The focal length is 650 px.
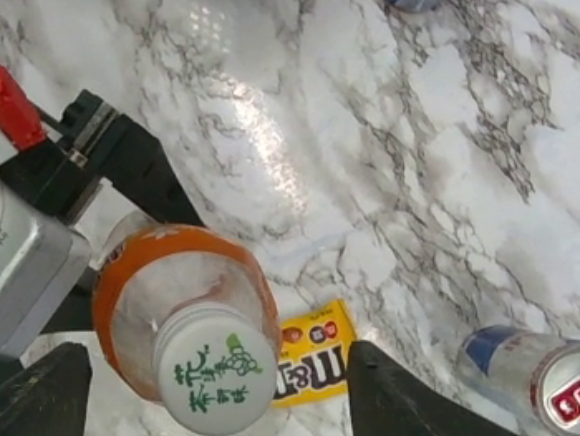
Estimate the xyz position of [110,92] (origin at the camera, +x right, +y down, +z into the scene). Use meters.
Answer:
(-0.130, -0.091, 0.470)

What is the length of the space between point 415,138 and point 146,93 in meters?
0.195

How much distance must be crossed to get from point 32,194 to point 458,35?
386 millimetres

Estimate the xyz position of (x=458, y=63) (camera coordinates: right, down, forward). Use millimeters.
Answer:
(119, -109, 483)

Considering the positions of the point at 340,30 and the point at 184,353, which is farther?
the point at 340,30

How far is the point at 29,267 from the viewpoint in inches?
6.58

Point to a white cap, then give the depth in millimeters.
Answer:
(214, 373), 140 millimeters

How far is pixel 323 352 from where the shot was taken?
44.4 cm

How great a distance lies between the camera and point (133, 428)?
44.9 centimetres

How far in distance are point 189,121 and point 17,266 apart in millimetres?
317

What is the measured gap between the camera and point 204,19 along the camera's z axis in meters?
0.478

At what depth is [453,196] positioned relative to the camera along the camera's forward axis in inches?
18.66

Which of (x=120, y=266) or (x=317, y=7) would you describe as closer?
(x=120, y=266)

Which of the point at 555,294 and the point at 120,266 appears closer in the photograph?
the point at 120,266

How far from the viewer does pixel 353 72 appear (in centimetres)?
47.9

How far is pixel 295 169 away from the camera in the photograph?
471 millimetres

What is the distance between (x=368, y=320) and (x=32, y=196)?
327mm

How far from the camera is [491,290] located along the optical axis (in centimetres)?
46.9
